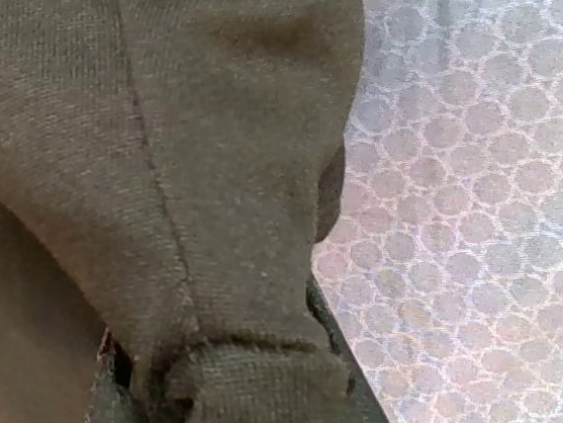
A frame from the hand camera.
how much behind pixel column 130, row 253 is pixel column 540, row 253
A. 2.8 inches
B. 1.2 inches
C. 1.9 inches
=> A
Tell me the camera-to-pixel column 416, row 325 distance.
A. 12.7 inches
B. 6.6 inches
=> B
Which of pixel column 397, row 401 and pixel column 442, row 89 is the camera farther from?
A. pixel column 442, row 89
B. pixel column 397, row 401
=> B
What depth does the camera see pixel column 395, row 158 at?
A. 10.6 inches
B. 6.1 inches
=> B
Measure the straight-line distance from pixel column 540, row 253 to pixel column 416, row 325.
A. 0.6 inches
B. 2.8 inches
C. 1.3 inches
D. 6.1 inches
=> C
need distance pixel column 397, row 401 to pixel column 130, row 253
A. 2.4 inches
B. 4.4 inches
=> B
